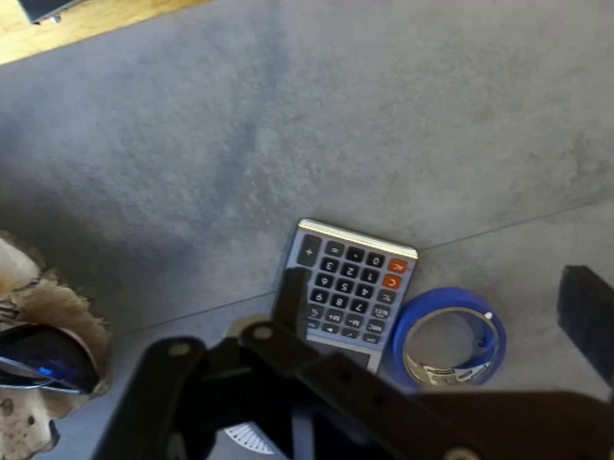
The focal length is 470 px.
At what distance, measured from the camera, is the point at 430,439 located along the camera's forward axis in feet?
0.23

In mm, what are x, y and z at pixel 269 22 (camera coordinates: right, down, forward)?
(-25, -142, 325)

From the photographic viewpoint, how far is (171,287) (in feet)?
1.29

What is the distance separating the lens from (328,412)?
86 millimetres

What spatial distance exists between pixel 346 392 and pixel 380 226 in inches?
11.44

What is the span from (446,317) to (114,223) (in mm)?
281

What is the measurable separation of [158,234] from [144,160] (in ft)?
0.19

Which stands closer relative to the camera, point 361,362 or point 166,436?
point 166,436

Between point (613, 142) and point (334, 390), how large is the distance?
357mm

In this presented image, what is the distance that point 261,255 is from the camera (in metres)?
0.38

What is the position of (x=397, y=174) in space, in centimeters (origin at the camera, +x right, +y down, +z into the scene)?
(7.0, -4.3, 35.7)

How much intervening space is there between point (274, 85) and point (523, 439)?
300 mm

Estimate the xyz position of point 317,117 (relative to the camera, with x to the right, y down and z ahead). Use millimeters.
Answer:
(8, -82, 345)

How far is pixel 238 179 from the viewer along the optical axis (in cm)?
36.2

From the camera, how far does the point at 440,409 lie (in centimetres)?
8.6

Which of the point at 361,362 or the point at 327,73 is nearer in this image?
the point at 327,73

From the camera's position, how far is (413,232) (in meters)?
0.37

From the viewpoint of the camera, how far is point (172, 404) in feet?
0.30

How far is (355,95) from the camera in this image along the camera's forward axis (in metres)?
0.34

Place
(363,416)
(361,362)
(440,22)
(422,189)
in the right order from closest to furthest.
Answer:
(363,416), (440,22), (422,189), (361,362)

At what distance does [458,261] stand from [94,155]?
0.960 feet

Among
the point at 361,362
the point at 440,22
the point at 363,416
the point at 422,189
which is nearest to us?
the point at 363,416

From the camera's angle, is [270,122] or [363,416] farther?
[270,122]
